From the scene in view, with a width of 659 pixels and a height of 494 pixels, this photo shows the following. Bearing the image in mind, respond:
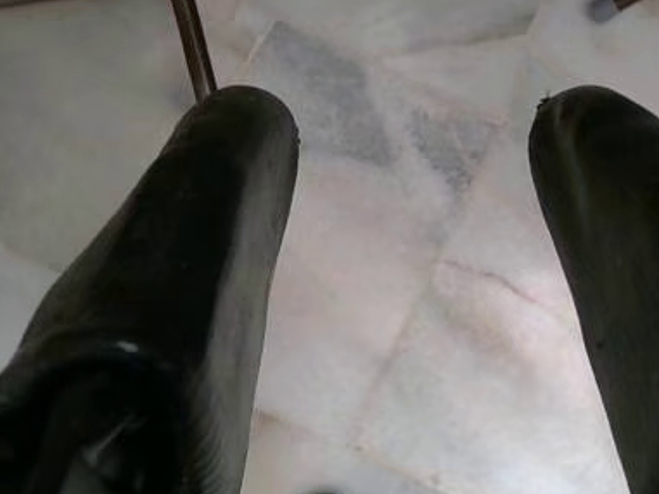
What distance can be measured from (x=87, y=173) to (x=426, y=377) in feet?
1.285

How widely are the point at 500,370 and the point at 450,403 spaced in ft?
0.186

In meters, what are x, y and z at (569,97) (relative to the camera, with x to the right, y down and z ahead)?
(0.033, -0.021, 0.092)

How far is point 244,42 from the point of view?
0.731m

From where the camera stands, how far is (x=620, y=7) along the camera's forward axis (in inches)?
26.99

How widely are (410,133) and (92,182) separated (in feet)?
1.057

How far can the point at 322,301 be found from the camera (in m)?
0.672

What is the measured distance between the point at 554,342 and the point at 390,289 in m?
0.166

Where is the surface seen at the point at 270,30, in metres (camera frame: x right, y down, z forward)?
(-0.061, -0.232, 0.731)

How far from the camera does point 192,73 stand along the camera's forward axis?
616 millimetres

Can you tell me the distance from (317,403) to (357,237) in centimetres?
16.1

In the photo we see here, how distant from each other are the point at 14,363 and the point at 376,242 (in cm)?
61.1

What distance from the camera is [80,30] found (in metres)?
0.761

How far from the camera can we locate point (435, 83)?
2.312ft

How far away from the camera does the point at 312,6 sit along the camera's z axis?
2.404ft

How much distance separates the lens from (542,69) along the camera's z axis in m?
0.701

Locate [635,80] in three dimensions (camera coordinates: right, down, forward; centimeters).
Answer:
(32.5, -17.7, 69.3)

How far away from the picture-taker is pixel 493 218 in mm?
674
